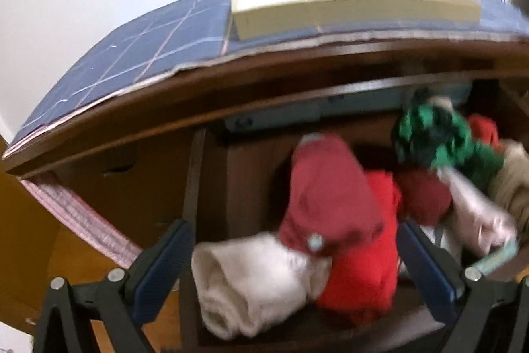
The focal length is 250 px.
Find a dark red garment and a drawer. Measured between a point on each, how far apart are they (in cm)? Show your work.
Dark red garment: at (333, 203), depth ≈ 20.1 cm
Drawer: at (239, 179), depth ≈ 32.7 cm
Gap in the image plane ≈ 10.8 cm
Depth gap = 32.7 - 20.1 = 12.6 cm
Straight-line distance = sqrt(gap in the image plane^2 + depth gap^2) = sqrt(10.8^2 + 12.6^2) = 16.6 cm
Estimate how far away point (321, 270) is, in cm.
20.0
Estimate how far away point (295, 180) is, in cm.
22.9
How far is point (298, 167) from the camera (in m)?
0.240
